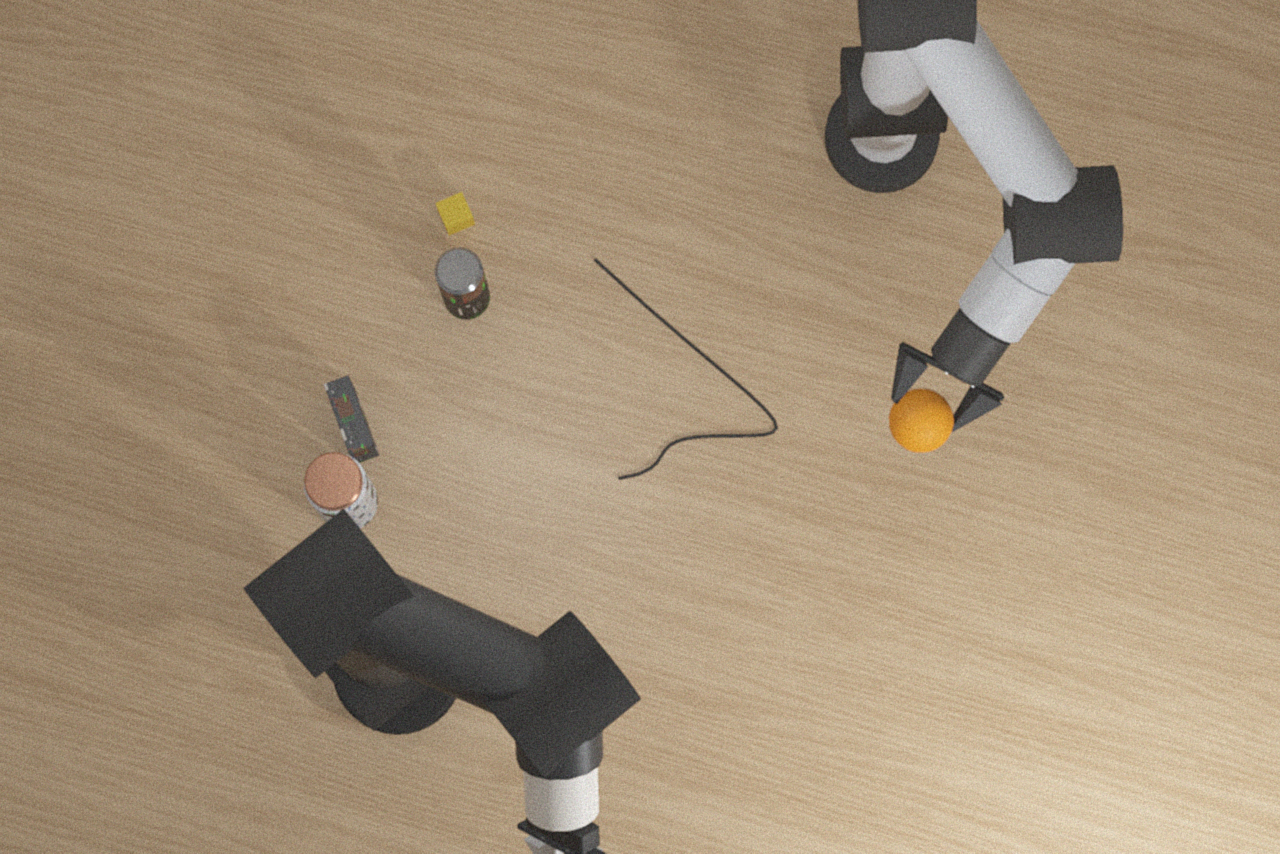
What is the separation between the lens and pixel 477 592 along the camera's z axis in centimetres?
319.7

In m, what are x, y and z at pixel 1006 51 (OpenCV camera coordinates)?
(0.421, -0.431, 3.306)

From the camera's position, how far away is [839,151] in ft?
10.662

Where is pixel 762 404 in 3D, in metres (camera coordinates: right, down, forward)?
(0.138, -0.025, 3.230)

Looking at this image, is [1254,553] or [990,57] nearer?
[990,57]

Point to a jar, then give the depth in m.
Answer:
(340, 488), 3.071 m

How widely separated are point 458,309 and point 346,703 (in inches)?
17.81

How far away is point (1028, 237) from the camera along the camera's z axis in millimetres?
2871

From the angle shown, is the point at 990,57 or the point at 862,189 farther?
the point at 862,189

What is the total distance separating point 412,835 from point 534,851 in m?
0.381

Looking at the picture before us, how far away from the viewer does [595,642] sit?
105.28 inches

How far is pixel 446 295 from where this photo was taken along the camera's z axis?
315.1 centimetres

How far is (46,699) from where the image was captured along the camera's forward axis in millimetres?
3181

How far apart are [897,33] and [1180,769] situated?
0.909m

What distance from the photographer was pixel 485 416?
323.4 centimetres

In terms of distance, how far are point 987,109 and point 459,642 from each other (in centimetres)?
74.2

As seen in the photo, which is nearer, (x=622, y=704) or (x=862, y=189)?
(x=622, y=704)

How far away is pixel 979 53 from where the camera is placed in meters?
2.811
